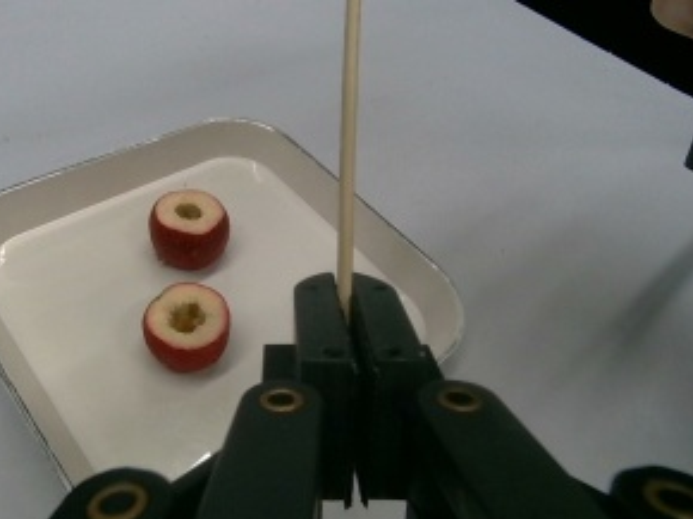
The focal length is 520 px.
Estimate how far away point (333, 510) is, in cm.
16.2
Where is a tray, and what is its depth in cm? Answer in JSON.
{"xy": [56, 276], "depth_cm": 19.6}
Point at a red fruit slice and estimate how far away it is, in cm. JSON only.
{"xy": [187, 316], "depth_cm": 17.8}
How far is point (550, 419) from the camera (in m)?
0.194
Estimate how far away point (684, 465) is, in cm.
19.1
